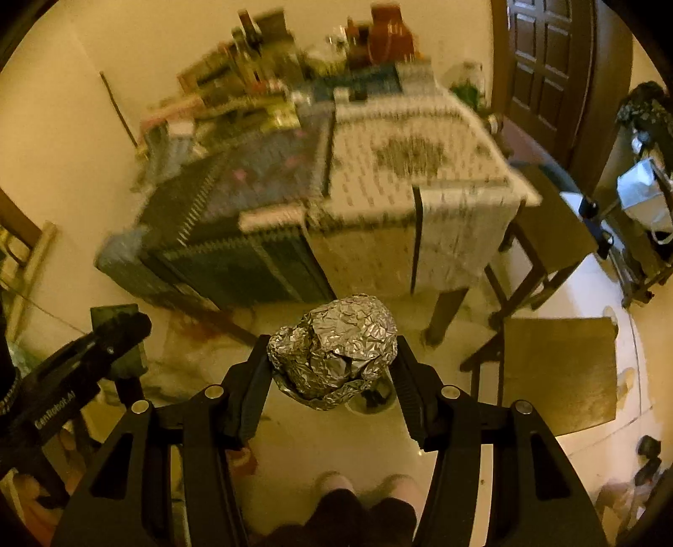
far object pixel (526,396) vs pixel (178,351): pixel (178,351)
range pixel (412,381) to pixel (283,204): 261 millimetres
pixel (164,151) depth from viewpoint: 488 millimetres
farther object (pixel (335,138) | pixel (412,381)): pixel (335,138)
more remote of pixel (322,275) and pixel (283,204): pixel (322,275)
